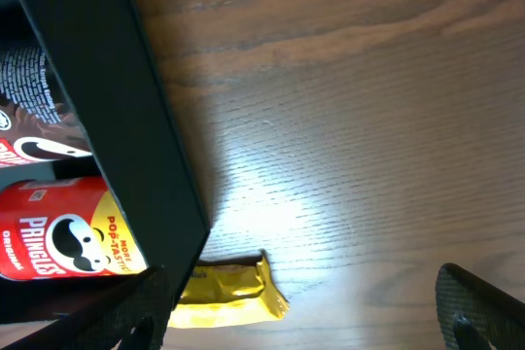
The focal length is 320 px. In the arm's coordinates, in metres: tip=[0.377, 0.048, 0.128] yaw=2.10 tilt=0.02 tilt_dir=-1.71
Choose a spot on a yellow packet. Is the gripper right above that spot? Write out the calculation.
Yellow packet: pixel (230, 297)
Going straight down, the gripper lands at: (303, 143)
Error right in the image: about -0.057 m
Error up in the image: about -0.123 m
Image right, in the arm's axes = (cos(yaw), sin(yaw)) = (cos(2.10), sin(2.10)) = (-0.505, 0.863)
Image up, in the arm's axes = (-sin(yaw), cos(yaw)) = (-0.863, -0.505)
Move = error right * image right + error up * image up = -0.057 * (-0.505, 0.863) + (-0.123) * (-0.863, -0.505) = (0.135, 0.013) m
Goal = tip + move = (0.377, 0.048) + (0.135, 0.013) = (0.512, 0.061) m
Distance to move = sqrt(0.135^2 + 0.013^2) = 0.136 m
Lined up (within 0.02 m)? 0.136 >= 0.02, so no
